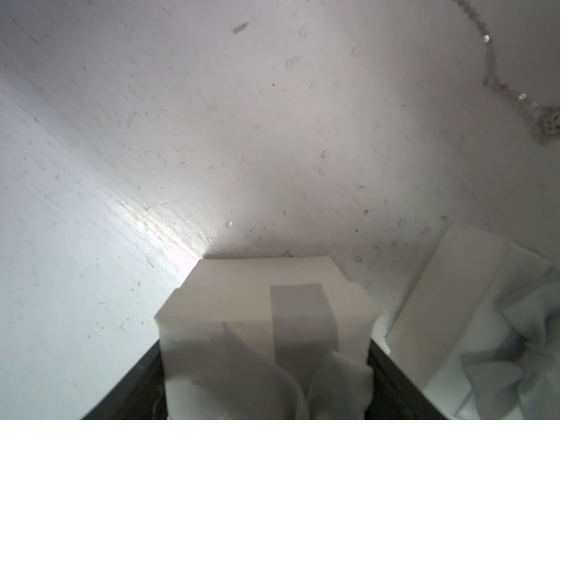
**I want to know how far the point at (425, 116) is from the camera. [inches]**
4.8in

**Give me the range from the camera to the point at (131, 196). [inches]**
4.7in

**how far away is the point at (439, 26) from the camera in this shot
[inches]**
4.6in

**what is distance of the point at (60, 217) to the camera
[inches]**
4.7in

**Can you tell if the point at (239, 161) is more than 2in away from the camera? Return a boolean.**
true

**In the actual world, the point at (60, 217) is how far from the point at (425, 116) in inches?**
7.8in

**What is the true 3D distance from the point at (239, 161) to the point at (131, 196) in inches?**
2.4in

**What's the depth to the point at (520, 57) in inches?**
4.7in

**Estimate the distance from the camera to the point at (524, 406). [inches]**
4.0in

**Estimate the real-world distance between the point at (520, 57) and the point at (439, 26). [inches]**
1.7in

